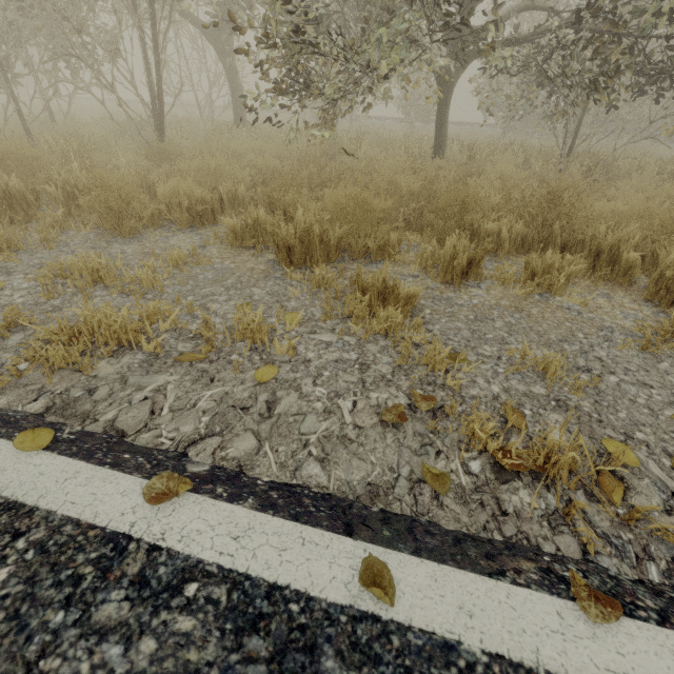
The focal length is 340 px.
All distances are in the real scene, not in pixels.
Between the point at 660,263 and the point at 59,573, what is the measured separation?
13.4 feet

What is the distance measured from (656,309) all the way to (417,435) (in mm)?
2511

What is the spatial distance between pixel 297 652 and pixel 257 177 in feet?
18.9

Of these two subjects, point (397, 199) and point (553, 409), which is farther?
point (397, 199)

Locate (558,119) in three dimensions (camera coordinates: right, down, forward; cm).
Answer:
(510, -500, 775)

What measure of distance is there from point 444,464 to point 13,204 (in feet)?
15.4

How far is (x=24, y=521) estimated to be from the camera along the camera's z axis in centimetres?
94

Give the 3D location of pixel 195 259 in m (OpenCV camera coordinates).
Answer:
(-1.24, -0.68, 2.94)

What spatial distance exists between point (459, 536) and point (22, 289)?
3039 millimetres

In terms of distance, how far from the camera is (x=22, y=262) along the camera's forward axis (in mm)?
2701

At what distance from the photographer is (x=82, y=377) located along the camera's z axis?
1.62 meters

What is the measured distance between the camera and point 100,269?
246 centimetres

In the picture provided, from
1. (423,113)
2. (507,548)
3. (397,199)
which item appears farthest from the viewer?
(423,113)

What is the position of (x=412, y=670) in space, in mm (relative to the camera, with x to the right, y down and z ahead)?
(163, 722, 729)

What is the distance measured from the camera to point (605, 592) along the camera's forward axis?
36.1 inches

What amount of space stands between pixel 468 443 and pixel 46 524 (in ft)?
4.75

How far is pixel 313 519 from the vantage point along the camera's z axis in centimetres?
102

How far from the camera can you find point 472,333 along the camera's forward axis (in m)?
2.18

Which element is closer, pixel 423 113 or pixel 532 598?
pixel 532 598

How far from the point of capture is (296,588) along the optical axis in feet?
2.78

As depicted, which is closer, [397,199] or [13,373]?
[13,373]

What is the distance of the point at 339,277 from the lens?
9.08ft

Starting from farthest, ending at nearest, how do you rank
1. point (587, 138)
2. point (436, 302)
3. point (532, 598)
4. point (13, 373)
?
point (587, 138)
point (436, 302)
point (13, 373)
point (532, 598)
